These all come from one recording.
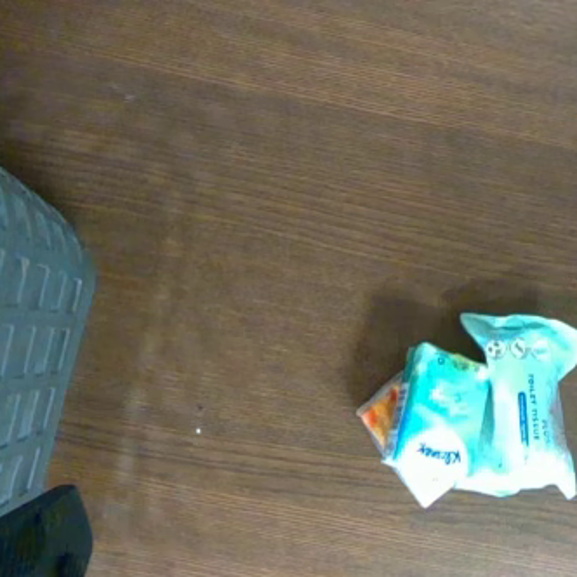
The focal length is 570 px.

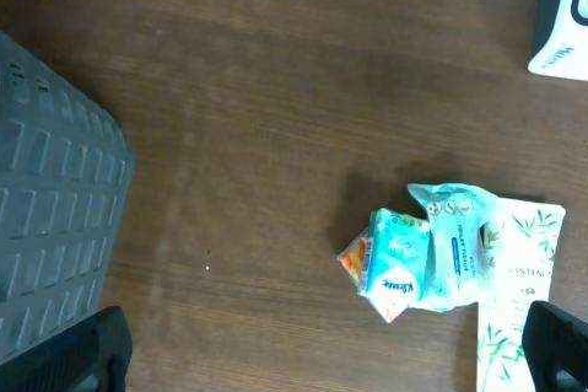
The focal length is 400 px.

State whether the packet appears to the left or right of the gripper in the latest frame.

Right.

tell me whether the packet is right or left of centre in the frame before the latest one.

Right.

